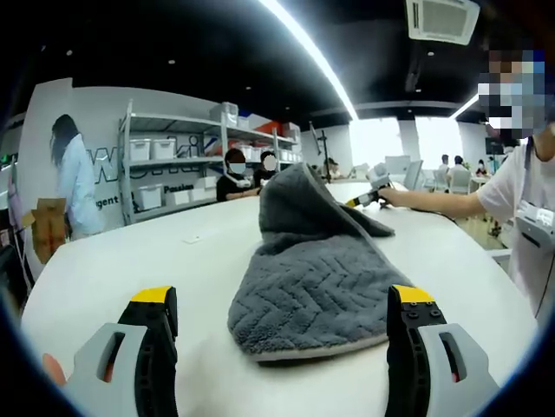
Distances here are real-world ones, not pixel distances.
Q: distance between the spot at (266, 352) and the spot at (331, 219)?
21.1 centimeters
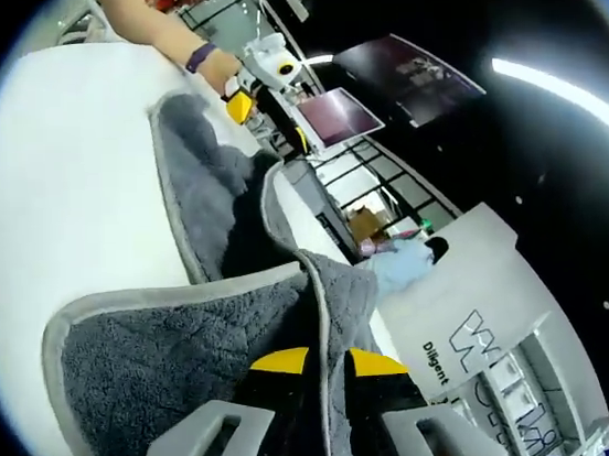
Q: distance between the spot at (326, 300) and the spot at (146, 239)?
11.1 centimeters
